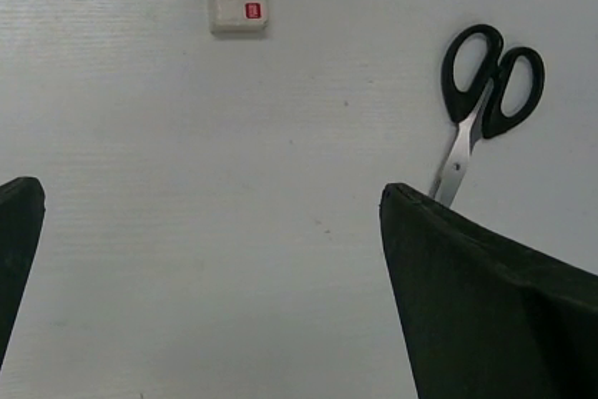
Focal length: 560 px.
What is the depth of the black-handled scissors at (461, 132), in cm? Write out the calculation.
Actual size ≈ 9.1 cm
Endpoints: (435, 180), (507, 52)
Size in pixels = sqrt((507 - 435)^2 + (180 - 52)^2) = 147 px
Distance from the camera = focal length * actual size / size in pixels = 560 * 9.1 / 147 = 34.7 cm
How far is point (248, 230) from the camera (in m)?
0.305
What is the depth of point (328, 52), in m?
0.320
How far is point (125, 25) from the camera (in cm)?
30.0
